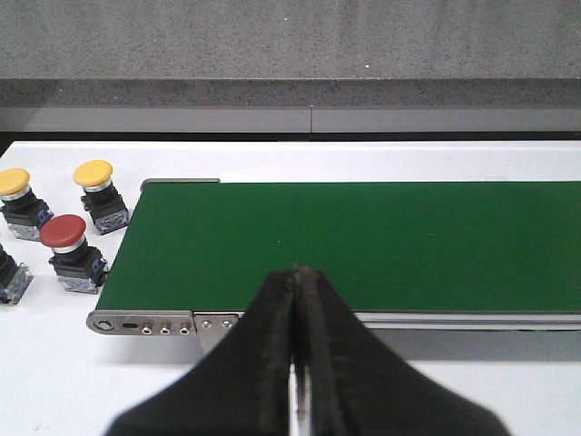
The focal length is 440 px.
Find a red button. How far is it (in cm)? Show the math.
Location: (64, 231)
Endpoints: (40, 231), (83, 231)
Apparent span = 83 - 40 = 43 px
Physical span ≈ 3.7 cm
Distance from the camera = focal length * physical span / apparent span = 440 * 3.7 / 43 = 37.9 cm
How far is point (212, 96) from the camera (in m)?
0.569
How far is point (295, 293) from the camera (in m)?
0.106
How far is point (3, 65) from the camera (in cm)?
57.9
